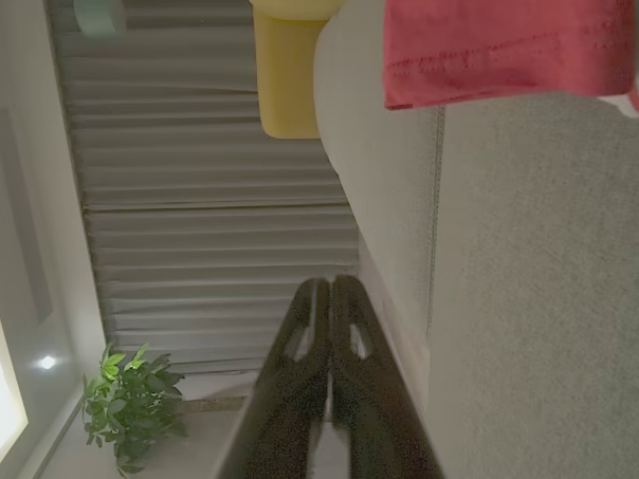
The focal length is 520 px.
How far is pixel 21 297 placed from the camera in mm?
3564

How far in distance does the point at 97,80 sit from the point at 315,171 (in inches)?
64.84

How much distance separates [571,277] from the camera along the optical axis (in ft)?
0.677

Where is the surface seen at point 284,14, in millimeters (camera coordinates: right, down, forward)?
(-151, -959, 2233)

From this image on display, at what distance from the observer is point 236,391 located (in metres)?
4.066

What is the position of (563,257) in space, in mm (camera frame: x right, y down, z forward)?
(100, 7, 212)

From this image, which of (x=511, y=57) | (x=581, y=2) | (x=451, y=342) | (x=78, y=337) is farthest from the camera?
(x=78, y=337)

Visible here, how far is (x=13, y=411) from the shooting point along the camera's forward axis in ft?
10.819

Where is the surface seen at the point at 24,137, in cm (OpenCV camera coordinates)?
(-207.5, -71.5, 367.9)

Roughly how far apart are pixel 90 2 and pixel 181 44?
0.737m

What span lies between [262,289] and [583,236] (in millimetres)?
4087

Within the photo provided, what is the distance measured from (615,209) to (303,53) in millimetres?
2745

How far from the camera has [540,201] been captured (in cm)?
23.2

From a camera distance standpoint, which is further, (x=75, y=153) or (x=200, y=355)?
(x=200, y=355)

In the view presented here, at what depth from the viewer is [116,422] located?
340.0cm

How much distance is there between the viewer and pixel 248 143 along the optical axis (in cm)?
382.9

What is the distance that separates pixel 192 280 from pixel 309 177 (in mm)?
1259

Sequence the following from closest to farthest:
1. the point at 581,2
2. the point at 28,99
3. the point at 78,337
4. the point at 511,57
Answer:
1. the point at 581,2
2. the point at 511,57
3. the point at 28,99
4. the point at 78,337

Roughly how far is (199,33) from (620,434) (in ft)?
12.514

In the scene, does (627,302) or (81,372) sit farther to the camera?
(81,372)

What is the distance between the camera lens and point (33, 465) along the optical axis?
3368mm

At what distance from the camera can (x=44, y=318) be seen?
387.9 cm

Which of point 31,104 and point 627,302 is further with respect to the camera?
point 31,104
